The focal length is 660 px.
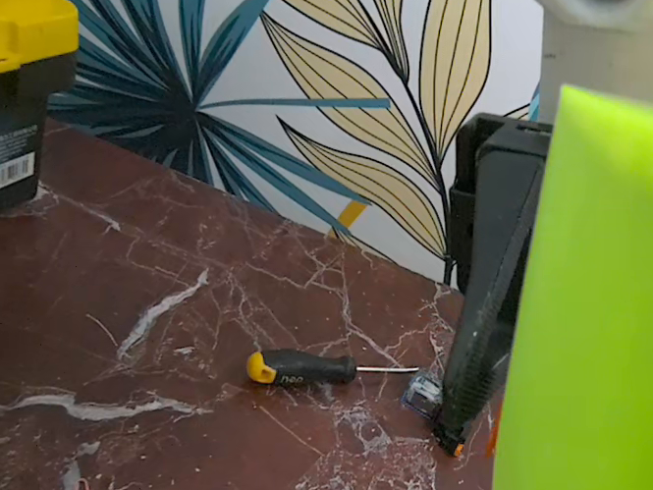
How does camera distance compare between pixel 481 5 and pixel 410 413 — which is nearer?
pixel 410 413

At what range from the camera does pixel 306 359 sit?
547mm

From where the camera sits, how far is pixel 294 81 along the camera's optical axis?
711 millimetres

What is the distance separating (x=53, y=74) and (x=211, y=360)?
216mm

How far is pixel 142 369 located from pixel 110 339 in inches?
1.36

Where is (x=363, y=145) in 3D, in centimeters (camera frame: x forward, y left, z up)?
(72.3, -4.5, 9.3)

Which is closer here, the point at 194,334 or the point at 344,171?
the point at 194,334

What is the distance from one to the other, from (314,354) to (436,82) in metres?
0.281

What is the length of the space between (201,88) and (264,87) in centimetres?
6.2

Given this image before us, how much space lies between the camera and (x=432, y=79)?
0.674m

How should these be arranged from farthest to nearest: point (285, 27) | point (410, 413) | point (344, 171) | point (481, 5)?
point (344, 171) → point (285, 27) → point (481, 5) → point (410, 413)

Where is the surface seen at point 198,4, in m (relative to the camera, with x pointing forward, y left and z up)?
(0.701, 0.105, 0.201)

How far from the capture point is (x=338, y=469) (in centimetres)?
49.4

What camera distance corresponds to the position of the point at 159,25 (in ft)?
2.361

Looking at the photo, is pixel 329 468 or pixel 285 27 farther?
pixel 285 27

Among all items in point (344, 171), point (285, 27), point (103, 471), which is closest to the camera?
point (103, 471)

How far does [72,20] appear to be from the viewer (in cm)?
55.2

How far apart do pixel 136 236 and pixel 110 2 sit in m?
0.218

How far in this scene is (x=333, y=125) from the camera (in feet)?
2.370

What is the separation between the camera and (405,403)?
0.570 m

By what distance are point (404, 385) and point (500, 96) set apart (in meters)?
0.287

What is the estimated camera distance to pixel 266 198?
2.557 feet

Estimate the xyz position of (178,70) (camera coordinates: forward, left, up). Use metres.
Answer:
(0.736, 0.131, 0.152)
